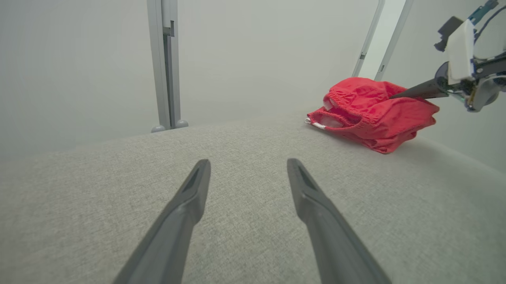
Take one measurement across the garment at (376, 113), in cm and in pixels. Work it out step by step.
Real span ≈ 15.6 cm
Edges: (327, 93), (417, 130)
Apparent span = √((417 − 327)² + (130 − 93)²) = 97 px
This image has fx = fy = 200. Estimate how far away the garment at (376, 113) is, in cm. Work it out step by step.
Distance = focal length × real span / apparent span = 200 × 15.6 / 97 = 32.2 cm
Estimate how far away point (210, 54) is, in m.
0.56
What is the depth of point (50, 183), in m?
0.17
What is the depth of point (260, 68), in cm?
69.4
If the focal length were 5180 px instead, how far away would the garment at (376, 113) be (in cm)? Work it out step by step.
Distance = focal length × real span / apparent span = 5180 × 15.6 / 97 = 833.1 cm
